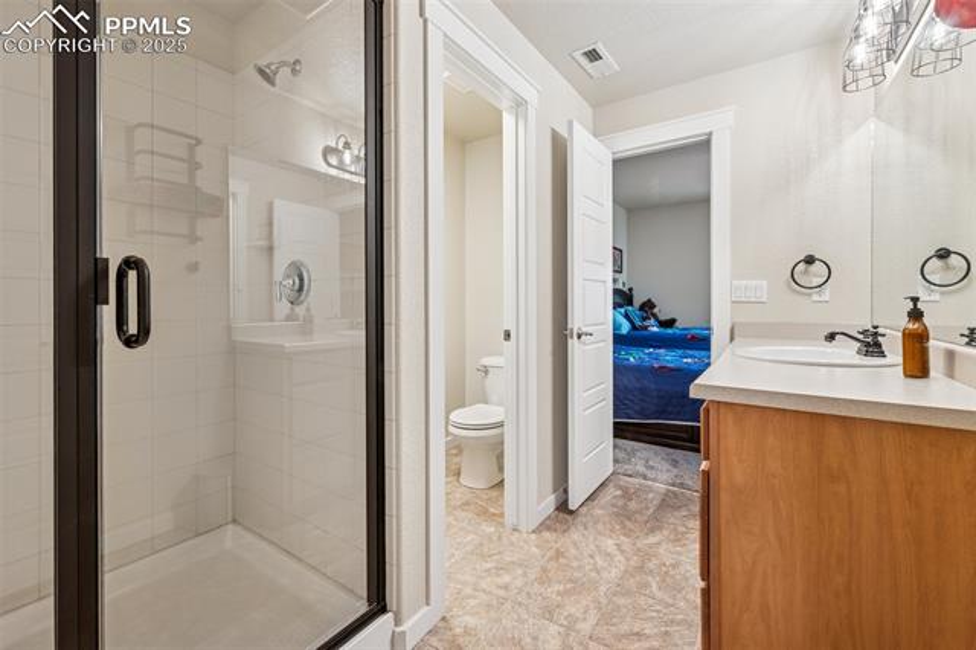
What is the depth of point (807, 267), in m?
1.980
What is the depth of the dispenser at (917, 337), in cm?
112.1
